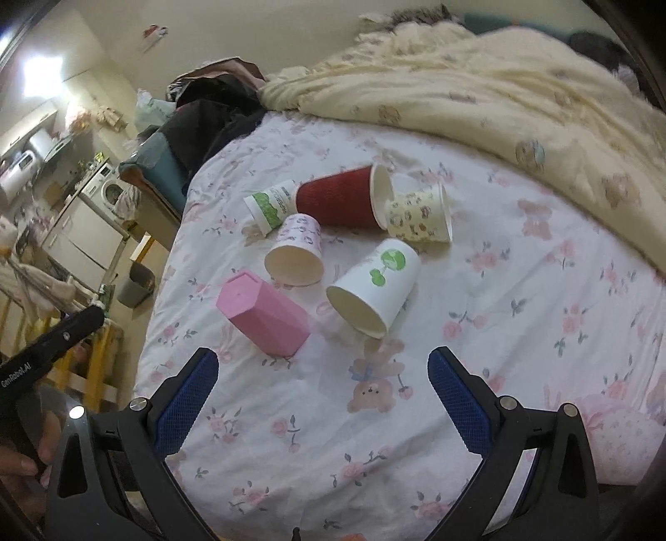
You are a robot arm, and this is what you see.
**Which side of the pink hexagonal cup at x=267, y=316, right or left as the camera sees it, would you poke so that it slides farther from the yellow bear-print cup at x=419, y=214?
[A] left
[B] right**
B

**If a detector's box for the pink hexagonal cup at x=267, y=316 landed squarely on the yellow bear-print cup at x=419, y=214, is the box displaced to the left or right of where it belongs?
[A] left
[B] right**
B

